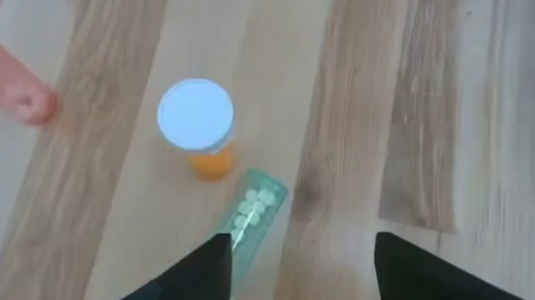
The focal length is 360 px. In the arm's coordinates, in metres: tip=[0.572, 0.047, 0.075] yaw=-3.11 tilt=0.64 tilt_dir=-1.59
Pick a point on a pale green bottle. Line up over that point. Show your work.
Pale green bottle: pixel (254, 208)
Where the gripper would land: (274, 260)
Gap right in the picture ≈ -0.009 m
Gap up in the picture ≈ 0.024 m
Picture right, in the arm's axes = (cos(yaw), sin(yaw)) = (cos(-3.11), sin(-3.11)) = (-1.000, -0.032)
Picture up, in the arm's axes = (-sin(yaw), cos(yaw)) = (0.032, -1.000)
Move = gap right × picture right + gap up × picture up = -0.009 × (-1.000, -0.032) + 0.024 × (0.032, -1.000) = (0.010, -0.024) m
Target = tip + move = (0.572, 0.047) + (0.010, -0.024) = (0.582, 0.023) m
Distance to move = √(0.010² + (-0.024)²) = 0.026 m
Lined up to begin with (within 0.02 m)? 0.026 ≥ 0.02, so no
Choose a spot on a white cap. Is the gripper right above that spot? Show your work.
White cap: pixel (196, 121)
Where the gripper would land: (274, 260)
Gap right in the picture ≈ -0.032 m
Gap up in the picture ≈ 0.042 m
Picture right, in the arm's axes = (cos(yaw), sin(yaw)) = (cos(-3.11), sin(-3.11)) = (-1.000, -0.032)
Picture up, in the arm's axes = (-sin(yaw), cos(yaw)) = (0.032, -1.000)
Move = gap right × picture right + gap up × picture up = -0.032 × (-1.000, -0.032) + 0.042 × (0.032, -1.000) = (0.033, -0.041) m
Target = tip + move = (0.572, 0.047) + (0.033, -0.041) = (0.605, 0.006) m
Distance to move = √(0.033² + (-0.041)²) = 0.053 m
Lined up (within 0.02 m)? 0.053 ≥ 0.02, so no
